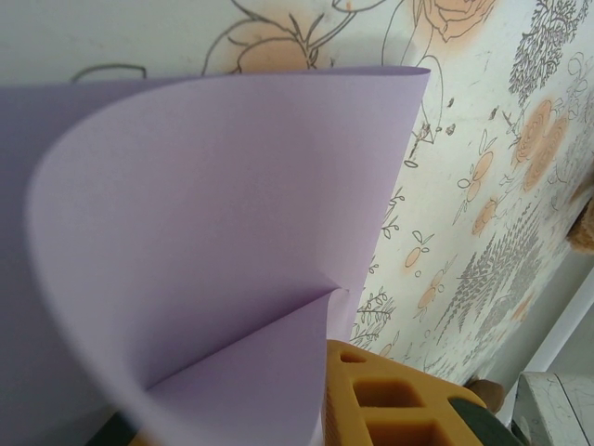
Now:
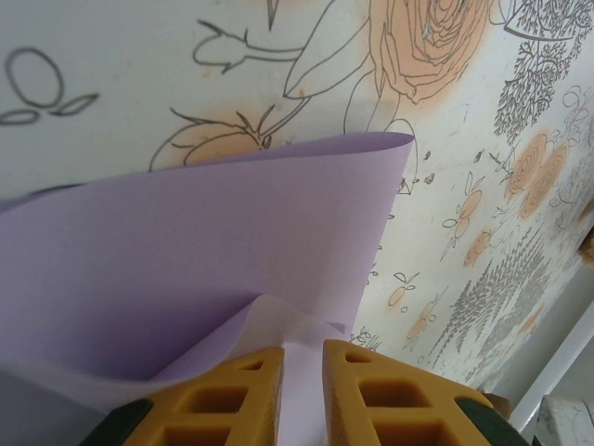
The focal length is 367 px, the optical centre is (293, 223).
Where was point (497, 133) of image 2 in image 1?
[511, 90]
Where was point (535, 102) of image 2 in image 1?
[545, 63]
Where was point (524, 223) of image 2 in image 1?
[525, 197]
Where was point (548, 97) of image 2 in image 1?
[556, 59]
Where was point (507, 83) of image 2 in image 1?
[524, 36]
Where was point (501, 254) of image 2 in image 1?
[504, 227]
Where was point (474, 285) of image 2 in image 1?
[479, 258]
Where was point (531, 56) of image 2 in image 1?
[546, 10]
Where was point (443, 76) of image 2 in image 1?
[471, 15]
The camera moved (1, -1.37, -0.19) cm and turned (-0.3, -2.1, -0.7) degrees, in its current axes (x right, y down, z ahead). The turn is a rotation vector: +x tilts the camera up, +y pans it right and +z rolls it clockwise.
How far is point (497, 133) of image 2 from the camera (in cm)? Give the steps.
Same point in image 1: (511, 90)
Lens distortion: small
With the camera's turn undone = (511, 90) rotated by (0.3, 2.1, 0.7) degrees = (532, 88)
Parallax in y = 88 - 133 = -45 px
Pixels from centre = 88 - 223 = -135 px
Depth = (focal length * move down - pixels from centre * move ahead) / parallax = (367 * (-1.37) - (-135) * (-0.19)) / (-45) = (-502.79 - 25.65) / (-45) = -528.44 / (-45) = 11.7 cm
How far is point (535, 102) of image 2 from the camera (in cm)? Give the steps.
Same point in image 1: (545, 63)
Lens distortion: small
With the camera's turn undone = (545, 63) rotated by (0.3, 2.1, 0.7) degrees = (568, 60)
Parallax in y = 60 - 102 = -42 px
Pixels from centre = 60 - 223 = -163 px
Depth = (focal length * move down - pixels from centre * move ahead) / parallax = (367 * (-1.37) - (-163) * (-0.19)) / (-42) = (-502.79 - 30.97) / (-42) = -533.76 / (-42) = 12.7 cm
